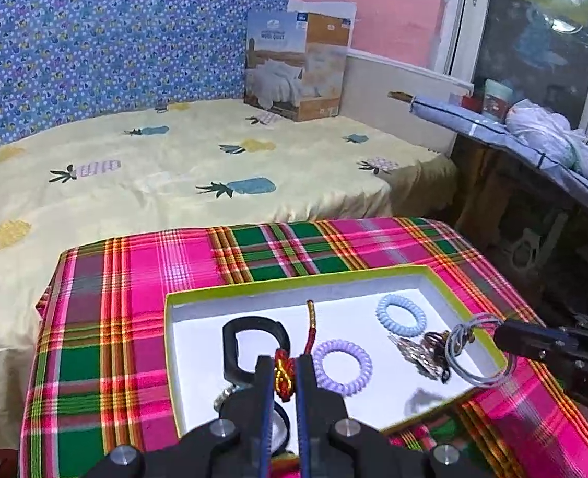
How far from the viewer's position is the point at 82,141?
2.829 feet

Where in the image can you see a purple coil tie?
(342, 359)

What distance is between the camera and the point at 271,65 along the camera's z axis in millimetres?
1329

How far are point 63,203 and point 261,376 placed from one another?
0.656m

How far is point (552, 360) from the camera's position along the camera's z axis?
132mm

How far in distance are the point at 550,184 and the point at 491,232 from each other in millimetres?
358

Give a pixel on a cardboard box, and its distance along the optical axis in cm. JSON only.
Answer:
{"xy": [298, 64], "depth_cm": 123.1}

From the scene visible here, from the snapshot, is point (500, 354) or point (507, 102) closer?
point (500, 354)

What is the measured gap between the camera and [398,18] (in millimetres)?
1196

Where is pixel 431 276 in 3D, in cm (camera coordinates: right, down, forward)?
(15.5, 3.9, 33.6)

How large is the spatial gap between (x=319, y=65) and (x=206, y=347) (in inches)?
53.43

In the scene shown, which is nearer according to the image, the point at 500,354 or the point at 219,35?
the point at 500,354

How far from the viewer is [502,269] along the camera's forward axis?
1169mm

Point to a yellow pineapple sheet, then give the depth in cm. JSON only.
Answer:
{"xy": [131, 184], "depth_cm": 64.3}

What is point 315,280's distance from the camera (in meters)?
0.296

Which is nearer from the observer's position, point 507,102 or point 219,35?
point 507,102

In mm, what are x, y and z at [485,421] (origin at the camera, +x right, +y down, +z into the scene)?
(173, 154, 212)

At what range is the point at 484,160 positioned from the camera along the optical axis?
0.867 metres

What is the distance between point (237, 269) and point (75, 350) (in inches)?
7.21

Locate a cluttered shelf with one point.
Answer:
(549, 142)

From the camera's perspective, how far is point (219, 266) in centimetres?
33.5
